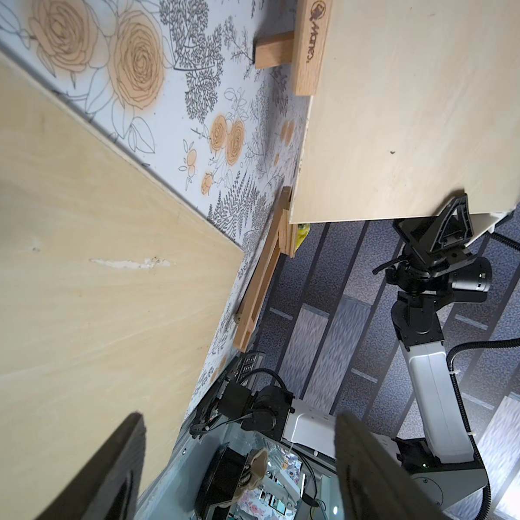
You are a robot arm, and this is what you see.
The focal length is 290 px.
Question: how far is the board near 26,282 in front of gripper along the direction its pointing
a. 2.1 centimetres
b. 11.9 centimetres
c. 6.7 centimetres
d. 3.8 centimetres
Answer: d

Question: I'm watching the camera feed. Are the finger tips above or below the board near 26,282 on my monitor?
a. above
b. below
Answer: b

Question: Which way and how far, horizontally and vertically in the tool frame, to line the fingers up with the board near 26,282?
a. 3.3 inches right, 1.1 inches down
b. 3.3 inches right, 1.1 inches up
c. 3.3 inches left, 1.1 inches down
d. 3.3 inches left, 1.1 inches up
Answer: d

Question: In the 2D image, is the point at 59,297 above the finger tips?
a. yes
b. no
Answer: a

